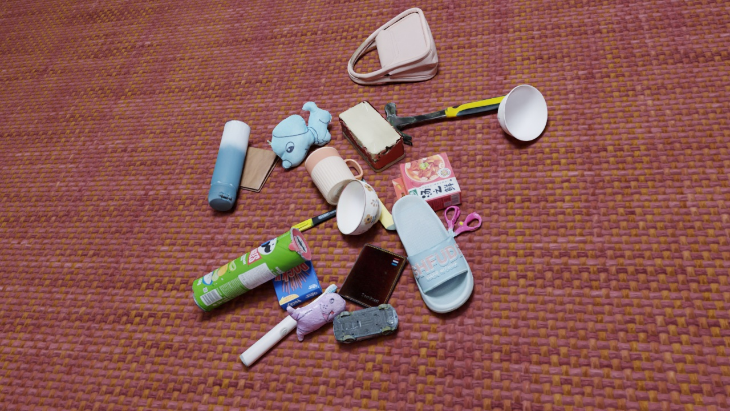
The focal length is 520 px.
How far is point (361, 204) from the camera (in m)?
1.043
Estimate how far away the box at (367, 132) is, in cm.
119.2
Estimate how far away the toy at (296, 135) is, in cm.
122.6
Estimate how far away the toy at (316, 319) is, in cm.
96.9
